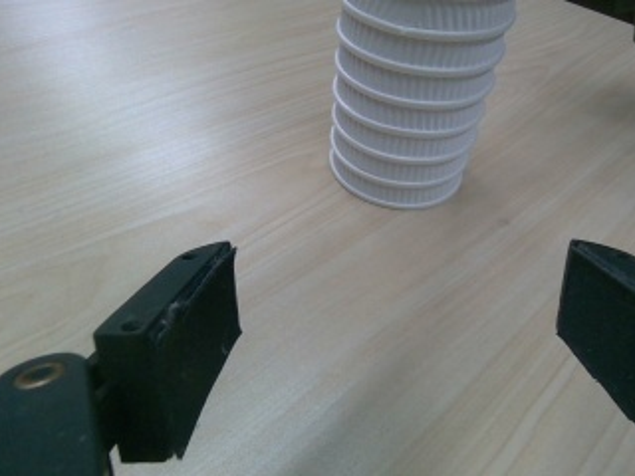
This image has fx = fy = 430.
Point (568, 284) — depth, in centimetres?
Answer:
8.8
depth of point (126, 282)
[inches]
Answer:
7.5
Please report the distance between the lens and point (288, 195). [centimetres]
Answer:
23.2
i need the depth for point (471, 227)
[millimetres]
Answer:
219
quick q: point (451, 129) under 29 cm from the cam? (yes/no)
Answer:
Yes
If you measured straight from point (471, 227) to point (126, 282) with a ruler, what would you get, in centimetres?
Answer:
16.6
